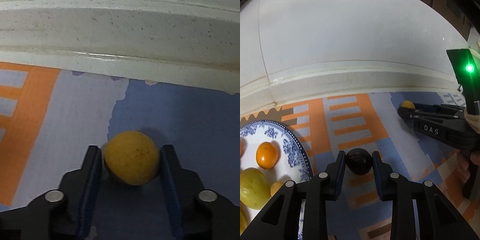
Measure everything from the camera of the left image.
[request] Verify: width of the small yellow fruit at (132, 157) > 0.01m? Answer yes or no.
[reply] Yes.
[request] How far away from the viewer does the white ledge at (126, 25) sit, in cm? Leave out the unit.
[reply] 16.3
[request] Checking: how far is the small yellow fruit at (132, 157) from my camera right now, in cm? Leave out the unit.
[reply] 10.7
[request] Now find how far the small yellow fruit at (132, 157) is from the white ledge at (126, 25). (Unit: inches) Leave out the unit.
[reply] 3.8
